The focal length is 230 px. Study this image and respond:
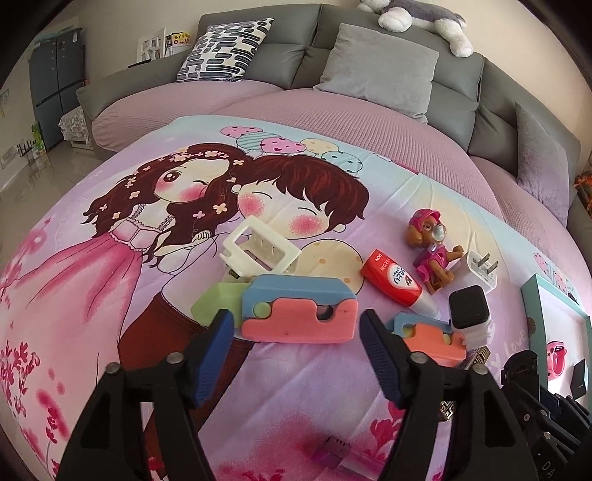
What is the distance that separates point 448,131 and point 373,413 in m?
0.959

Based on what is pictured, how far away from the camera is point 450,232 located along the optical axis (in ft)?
0.749

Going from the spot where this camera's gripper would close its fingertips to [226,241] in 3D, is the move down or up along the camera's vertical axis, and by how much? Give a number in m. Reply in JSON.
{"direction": "up", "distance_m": 0.045}

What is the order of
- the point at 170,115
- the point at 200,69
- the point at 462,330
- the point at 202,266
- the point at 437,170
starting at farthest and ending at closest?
the point at 200,69 > the point at 170,115 > the point at 437,170 > the point at 202,266 > the point at 462,330

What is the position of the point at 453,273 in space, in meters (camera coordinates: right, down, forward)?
(0.146, 0.017, 0.172)

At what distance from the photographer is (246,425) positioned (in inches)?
4.04

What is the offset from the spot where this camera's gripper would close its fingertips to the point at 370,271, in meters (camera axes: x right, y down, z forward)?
(0.058, -0.022, 0.038)

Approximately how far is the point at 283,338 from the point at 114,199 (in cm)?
24.1

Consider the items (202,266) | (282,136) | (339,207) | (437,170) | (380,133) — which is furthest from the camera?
(380,133)

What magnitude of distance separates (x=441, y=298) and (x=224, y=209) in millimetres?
218

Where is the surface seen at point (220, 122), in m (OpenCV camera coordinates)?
(-0.133, -0.236, 0.340)

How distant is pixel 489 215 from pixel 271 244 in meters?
0.379

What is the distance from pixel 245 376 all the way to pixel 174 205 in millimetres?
173

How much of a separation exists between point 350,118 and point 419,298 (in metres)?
0.460

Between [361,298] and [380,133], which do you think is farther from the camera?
[380,133]

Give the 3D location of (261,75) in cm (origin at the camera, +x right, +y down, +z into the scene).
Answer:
(-15.1, -79.3, 76.8)

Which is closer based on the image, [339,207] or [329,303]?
[329,303]

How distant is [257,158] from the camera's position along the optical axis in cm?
25.8

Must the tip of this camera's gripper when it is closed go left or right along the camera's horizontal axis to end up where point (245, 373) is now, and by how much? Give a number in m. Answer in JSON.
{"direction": "left", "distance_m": 0.030}

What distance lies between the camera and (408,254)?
19.8 centimetres

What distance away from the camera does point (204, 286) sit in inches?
6.19

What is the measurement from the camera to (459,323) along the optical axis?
0.421 feet

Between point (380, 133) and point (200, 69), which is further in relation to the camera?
point (200, 69)

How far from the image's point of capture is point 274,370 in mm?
127

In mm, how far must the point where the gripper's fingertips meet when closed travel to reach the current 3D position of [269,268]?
39

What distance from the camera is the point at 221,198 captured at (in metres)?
0.212

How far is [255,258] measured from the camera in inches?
6.28
